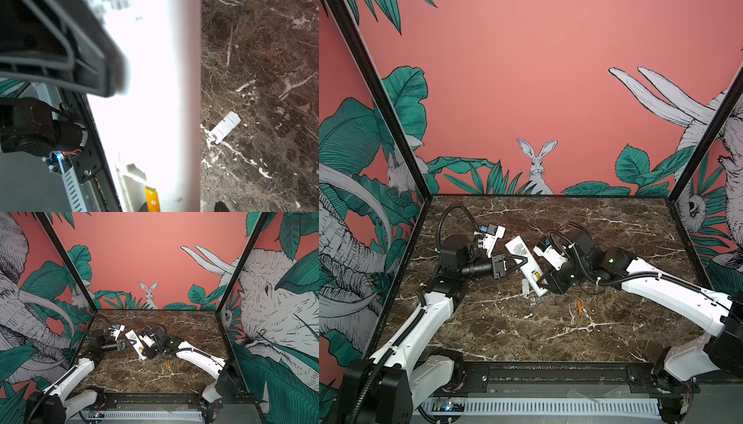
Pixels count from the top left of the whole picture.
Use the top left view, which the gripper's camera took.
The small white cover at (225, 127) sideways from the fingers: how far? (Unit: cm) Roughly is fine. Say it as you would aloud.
Right: eight centimetres.
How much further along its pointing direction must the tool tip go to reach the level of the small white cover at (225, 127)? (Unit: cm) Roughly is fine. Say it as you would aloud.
Eighteen centimetres.
